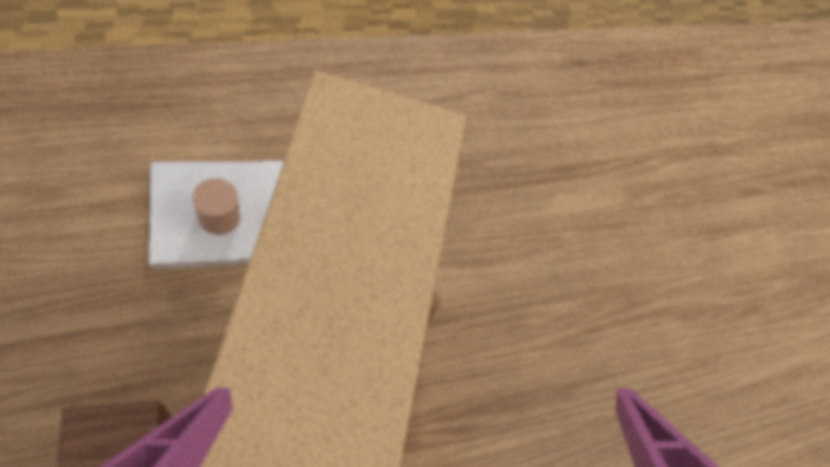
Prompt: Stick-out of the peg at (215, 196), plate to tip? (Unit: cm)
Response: About 2.9 centimetres.

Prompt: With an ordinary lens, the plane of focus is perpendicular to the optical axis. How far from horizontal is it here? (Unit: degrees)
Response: About 28°.

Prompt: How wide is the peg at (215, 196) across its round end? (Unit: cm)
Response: About 2.8 centimetres.

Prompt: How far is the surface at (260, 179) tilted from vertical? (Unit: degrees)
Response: About 90°.

